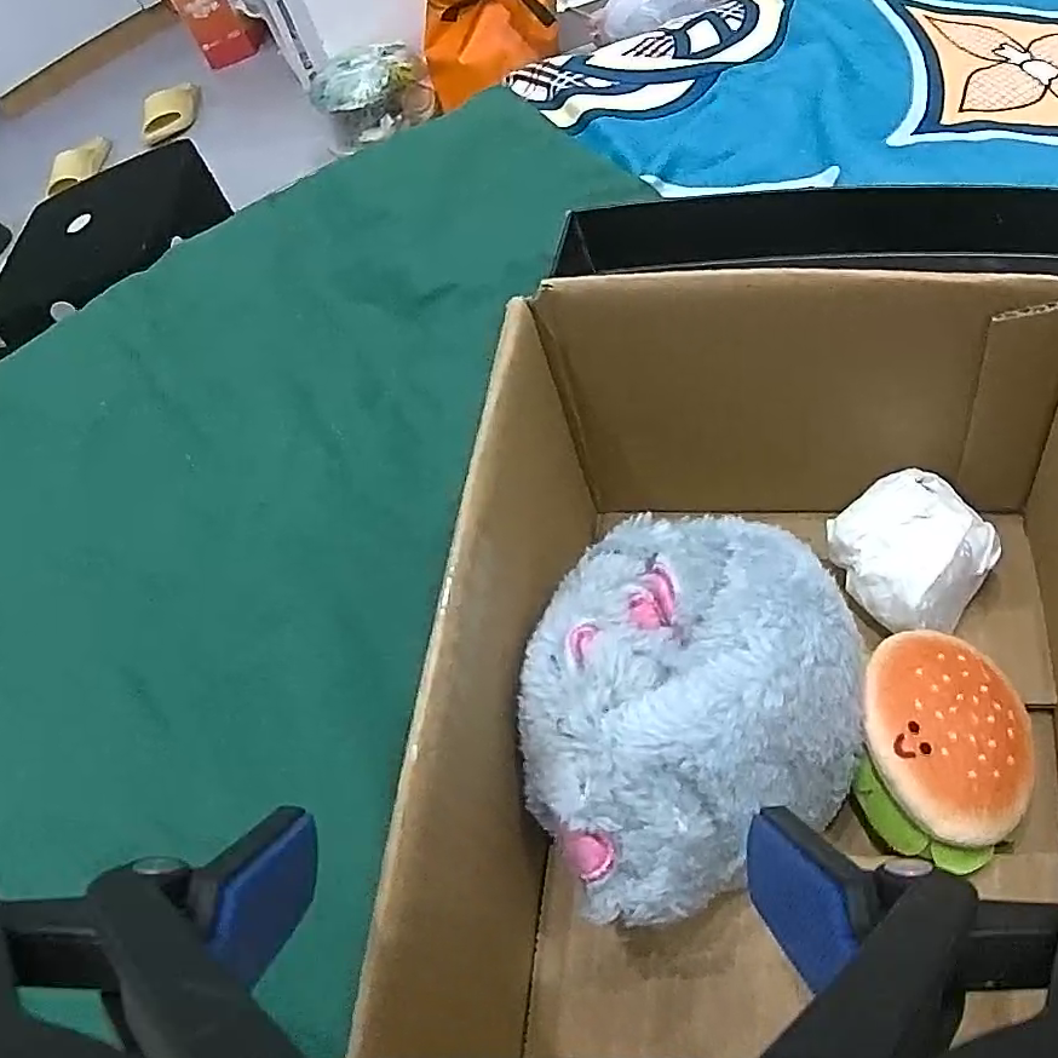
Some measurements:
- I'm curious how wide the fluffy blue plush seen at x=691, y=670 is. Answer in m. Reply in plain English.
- That'd be about 0.078 metres.
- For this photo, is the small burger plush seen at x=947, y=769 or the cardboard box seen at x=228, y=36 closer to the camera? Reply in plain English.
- The small burger plush.
